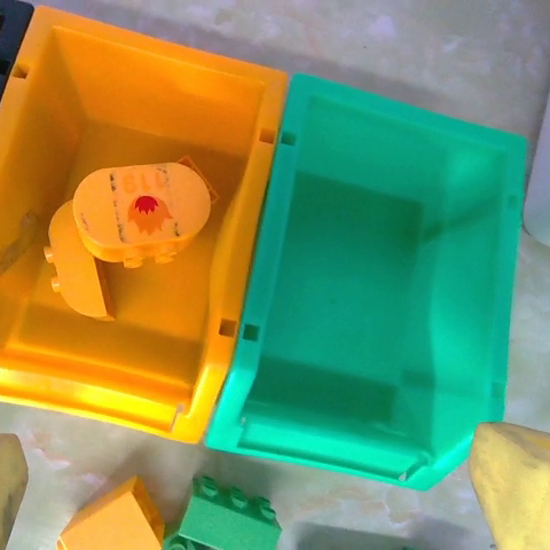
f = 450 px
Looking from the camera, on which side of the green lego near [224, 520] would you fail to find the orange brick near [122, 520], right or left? right
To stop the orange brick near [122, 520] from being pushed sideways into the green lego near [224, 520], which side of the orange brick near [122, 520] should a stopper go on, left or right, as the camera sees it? right
